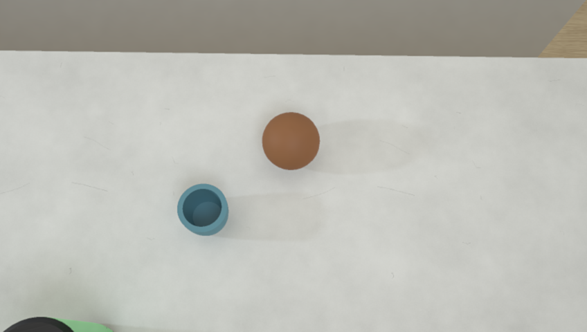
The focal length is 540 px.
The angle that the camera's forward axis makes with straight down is 19°.
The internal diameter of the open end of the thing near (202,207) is 4 cm.
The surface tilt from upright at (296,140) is 67°.
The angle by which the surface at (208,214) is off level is 0°.
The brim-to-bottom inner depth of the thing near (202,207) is 3 cm.
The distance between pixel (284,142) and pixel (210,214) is 10 cm.
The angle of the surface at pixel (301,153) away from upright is 39°.
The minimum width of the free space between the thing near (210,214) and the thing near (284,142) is 6 cm.
